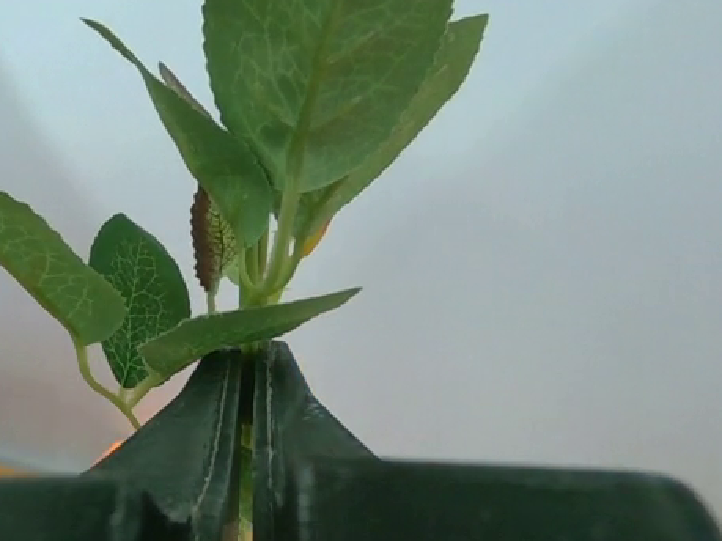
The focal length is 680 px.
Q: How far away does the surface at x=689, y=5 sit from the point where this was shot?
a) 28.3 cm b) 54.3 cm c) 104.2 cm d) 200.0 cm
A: b
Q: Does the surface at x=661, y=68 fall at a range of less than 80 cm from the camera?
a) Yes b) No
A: a
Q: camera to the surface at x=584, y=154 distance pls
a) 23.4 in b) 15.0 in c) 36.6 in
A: a
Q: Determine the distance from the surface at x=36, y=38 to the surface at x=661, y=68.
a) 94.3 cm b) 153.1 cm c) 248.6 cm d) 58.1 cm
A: d
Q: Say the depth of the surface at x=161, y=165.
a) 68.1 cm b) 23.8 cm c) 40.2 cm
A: a
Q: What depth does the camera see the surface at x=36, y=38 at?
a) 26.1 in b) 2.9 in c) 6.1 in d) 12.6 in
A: a
